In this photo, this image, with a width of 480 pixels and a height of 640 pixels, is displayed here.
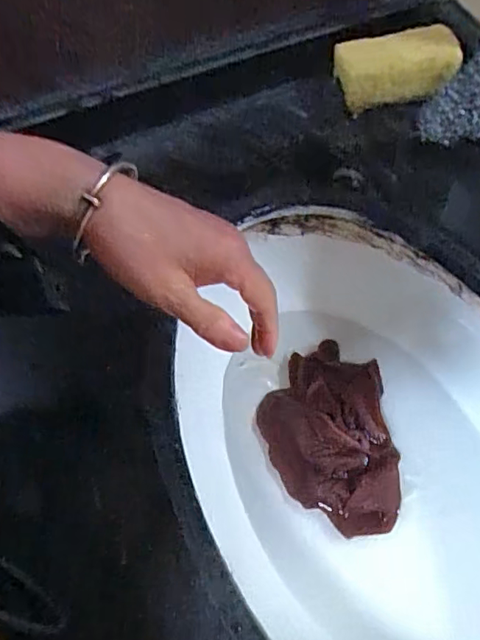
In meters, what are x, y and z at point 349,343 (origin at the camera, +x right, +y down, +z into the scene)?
(0.125, 0.028, 0.583)

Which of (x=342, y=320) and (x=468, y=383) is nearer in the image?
(x=468, y=383)

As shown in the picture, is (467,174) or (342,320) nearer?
(467,174)

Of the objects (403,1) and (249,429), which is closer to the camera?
(249,429)

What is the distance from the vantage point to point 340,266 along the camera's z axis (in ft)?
1.855

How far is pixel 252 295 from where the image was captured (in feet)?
1.063

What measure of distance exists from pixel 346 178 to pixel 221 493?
0.330 metres

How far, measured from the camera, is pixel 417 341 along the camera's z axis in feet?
1.764

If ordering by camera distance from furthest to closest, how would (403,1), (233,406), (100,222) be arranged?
1. (403,1)
2. (233,406)
3. (100,222)

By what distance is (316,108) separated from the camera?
592 mm

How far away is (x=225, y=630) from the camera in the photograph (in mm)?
327

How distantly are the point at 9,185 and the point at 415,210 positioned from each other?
349 mm

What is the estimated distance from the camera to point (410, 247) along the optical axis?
19.94 inches

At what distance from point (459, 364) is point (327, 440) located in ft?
0.502

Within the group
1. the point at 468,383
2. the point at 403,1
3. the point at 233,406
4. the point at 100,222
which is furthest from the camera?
the point at 403,1

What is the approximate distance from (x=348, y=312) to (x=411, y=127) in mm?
194

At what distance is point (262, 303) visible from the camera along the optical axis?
0.331 metres

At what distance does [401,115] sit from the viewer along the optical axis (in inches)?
22.30

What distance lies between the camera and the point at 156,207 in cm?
30.2

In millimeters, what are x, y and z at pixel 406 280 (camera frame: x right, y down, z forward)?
(171, -38, 526)

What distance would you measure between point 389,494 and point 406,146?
343 millimetres

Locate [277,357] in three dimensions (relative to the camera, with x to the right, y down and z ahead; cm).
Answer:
(4.4, 4.3, 57.8)

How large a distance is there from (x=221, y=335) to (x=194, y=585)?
16.9cm
